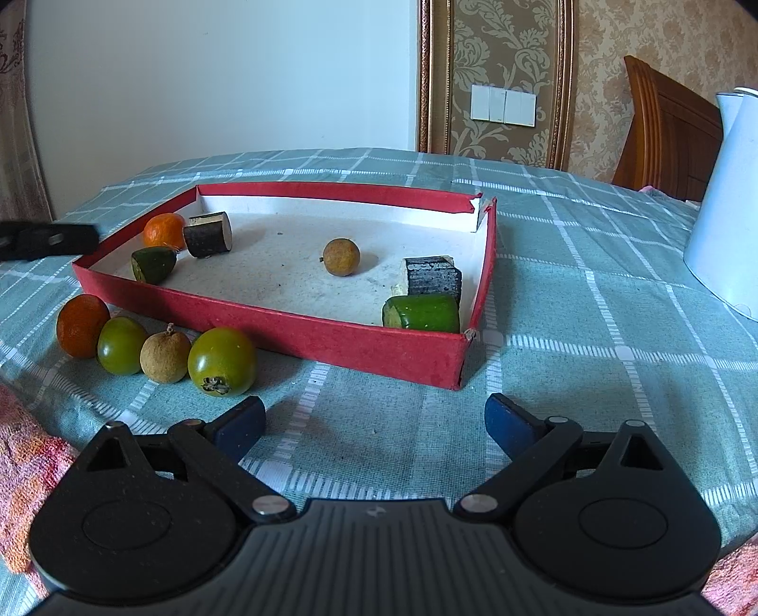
Q: If you scanned the image starting at its left edge, which would you reach last, the green round fruit @ 222,364 or the small brown fruit @ 340,257?
A: the small brown fruit
Q: If a detector's box slid from the green round fruit @ 222,364 onto the small brown fruit @ 340,257 by mistake, did it slide left or right?
A: right
Q: Would it be a mistake to say the small brown fruit @ 340,257 is farther from the camera than the green round fruit @ 222,364?
A: no
